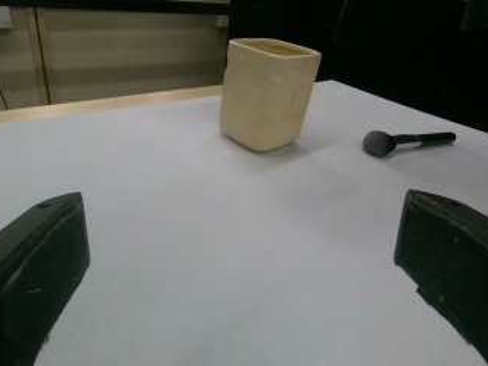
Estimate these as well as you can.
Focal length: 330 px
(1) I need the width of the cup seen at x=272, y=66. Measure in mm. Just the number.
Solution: 96
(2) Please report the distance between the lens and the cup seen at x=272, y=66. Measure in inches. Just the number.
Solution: 12.7
